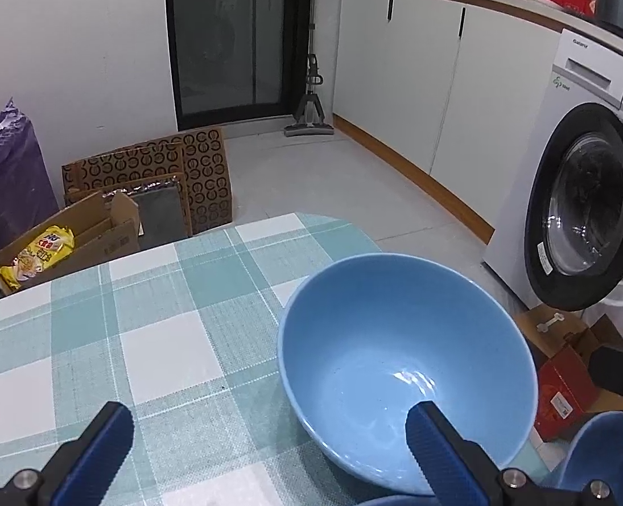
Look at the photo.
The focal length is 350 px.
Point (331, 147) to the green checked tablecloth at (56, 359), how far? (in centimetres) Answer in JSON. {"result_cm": 165.7}
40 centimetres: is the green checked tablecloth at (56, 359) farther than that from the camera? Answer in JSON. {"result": false}
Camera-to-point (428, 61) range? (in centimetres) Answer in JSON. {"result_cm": 119.2}
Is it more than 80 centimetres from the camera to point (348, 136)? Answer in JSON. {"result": true}
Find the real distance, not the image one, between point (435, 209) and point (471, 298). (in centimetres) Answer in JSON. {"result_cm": 122.7}
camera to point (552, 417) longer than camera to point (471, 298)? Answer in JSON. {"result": true}
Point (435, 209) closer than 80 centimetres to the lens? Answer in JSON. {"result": false}
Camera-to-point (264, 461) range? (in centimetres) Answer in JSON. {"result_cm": 20.8}
